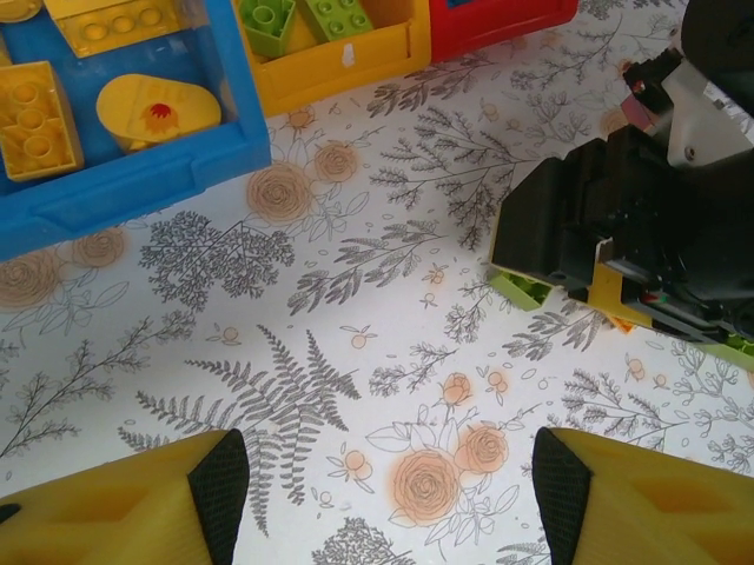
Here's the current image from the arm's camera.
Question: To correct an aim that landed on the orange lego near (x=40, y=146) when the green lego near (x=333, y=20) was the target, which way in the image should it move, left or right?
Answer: right

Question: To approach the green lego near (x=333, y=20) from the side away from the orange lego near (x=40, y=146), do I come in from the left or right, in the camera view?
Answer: right

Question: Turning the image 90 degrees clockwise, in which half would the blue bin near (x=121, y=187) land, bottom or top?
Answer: top

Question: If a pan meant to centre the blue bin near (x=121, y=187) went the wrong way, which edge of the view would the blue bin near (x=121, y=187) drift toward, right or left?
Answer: left

